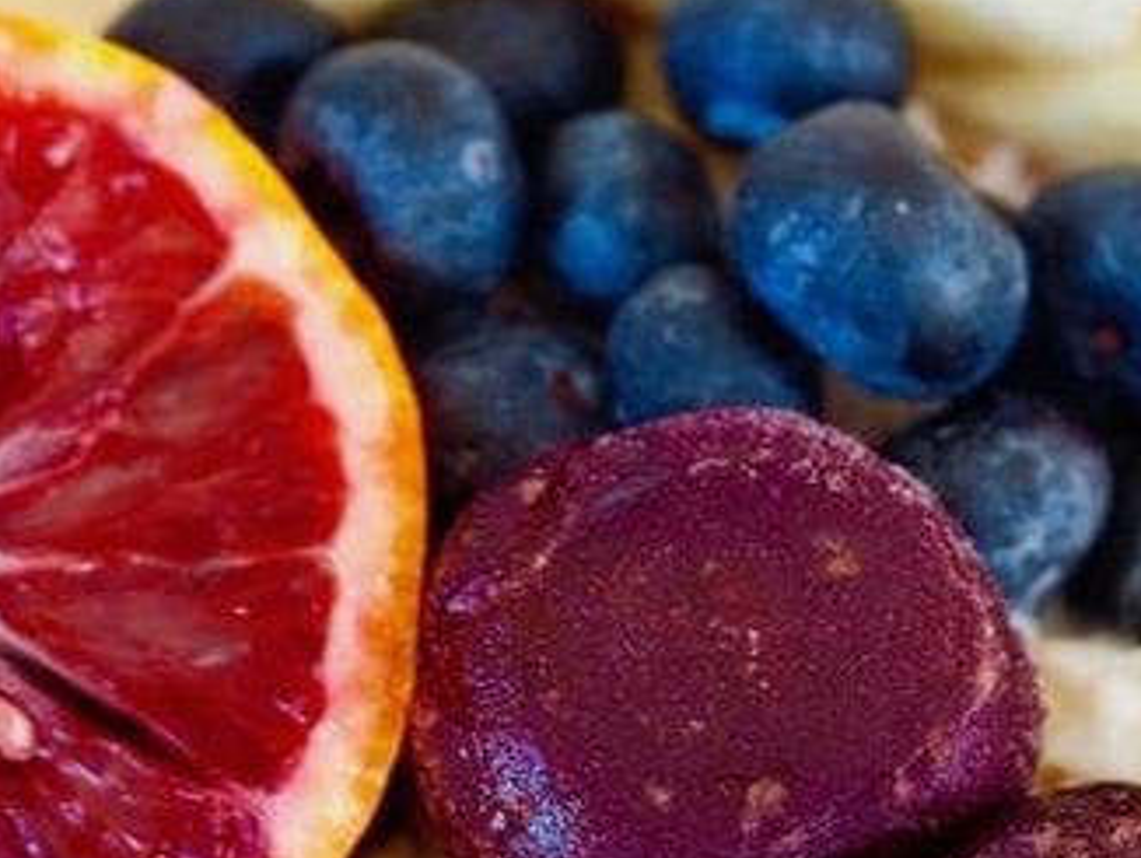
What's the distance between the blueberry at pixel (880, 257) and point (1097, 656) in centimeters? Around 2.5 centimetres.
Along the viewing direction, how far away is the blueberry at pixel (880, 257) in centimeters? 27.7 centimetres from the camera.
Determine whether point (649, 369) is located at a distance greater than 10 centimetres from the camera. Yes.
